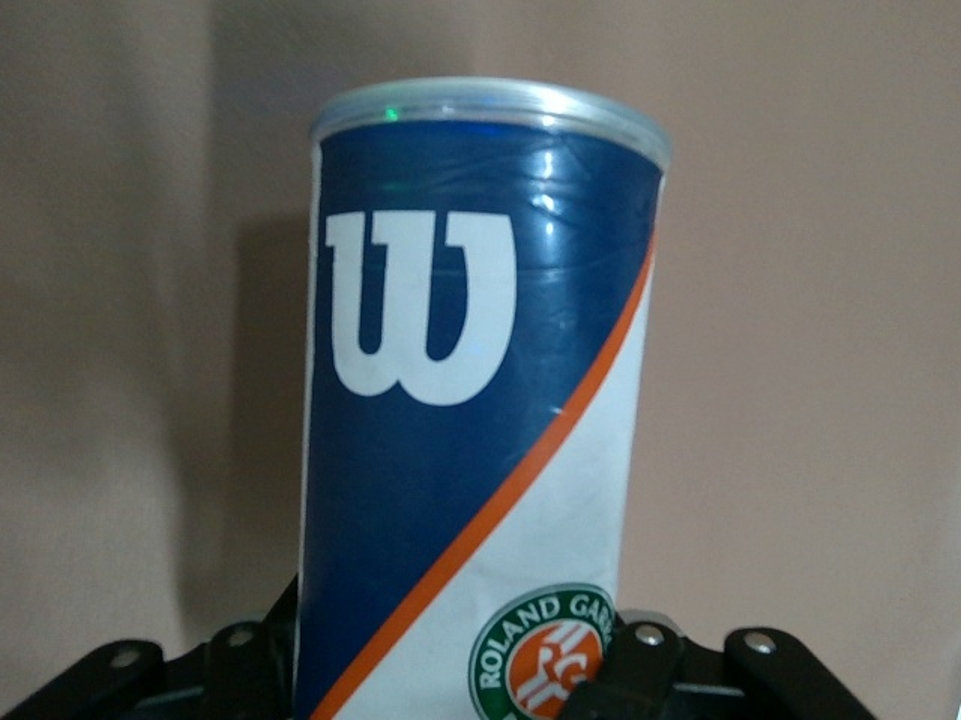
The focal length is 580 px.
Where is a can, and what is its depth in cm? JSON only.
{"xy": [485, 209], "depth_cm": 9.2}
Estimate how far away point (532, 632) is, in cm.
9.9
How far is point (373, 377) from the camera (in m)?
0.10
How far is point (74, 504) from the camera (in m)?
0.16
